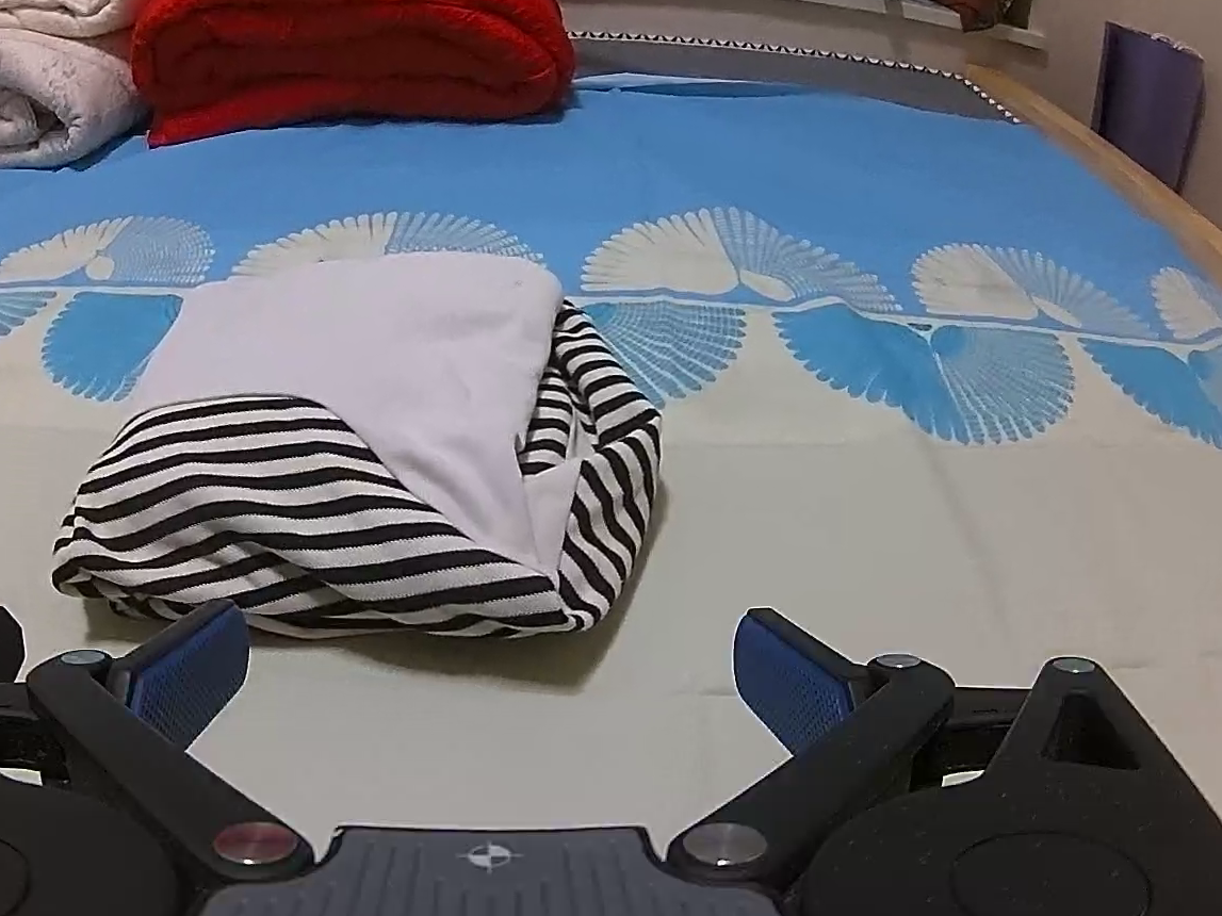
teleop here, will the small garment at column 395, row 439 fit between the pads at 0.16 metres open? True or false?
false
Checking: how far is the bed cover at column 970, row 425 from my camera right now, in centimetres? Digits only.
50.2
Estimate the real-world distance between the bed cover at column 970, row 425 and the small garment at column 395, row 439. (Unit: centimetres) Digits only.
40.5
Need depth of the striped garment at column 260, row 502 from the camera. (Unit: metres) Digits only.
0.366
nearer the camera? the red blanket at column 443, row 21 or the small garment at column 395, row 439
small garment
